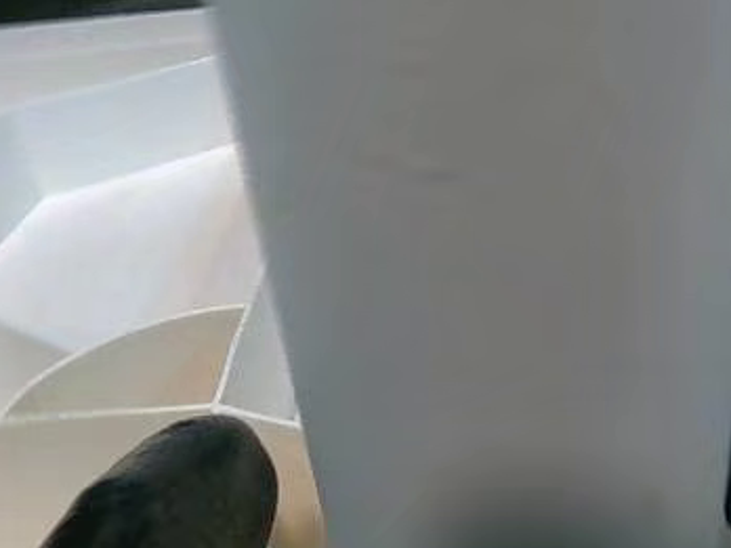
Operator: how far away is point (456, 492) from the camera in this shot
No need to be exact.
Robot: About 7 cm.
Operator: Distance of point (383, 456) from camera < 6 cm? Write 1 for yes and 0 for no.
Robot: 0
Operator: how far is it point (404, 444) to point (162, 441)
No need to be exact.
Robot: 3 cm or so.
